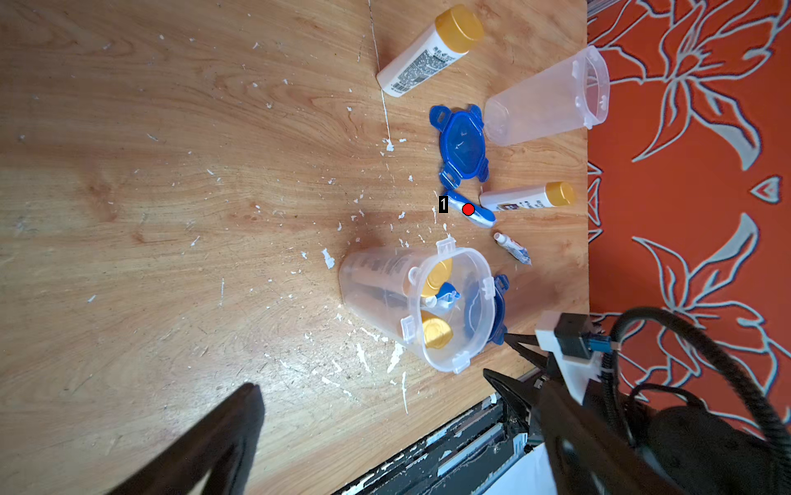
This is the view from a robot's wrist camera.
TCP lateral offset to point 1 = Right by 10 centimetres.
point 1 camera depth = 38 centimetres.
